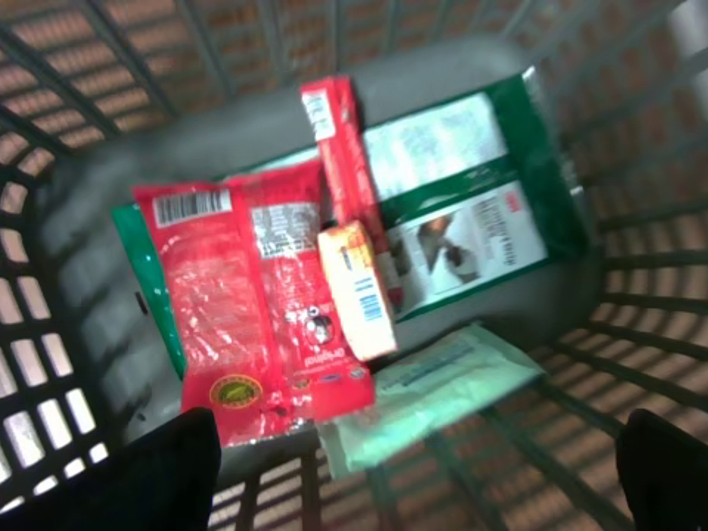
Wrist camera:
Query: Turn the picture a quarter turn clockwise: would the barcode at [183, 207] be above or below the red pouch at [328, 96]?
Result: above
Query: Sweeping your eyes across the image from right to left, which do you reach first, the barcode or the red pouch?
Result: the red pouch
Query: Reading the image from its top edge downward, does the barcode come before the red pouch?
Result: no
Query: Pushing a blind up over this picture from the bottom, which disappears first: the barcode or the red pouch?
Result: the barcode
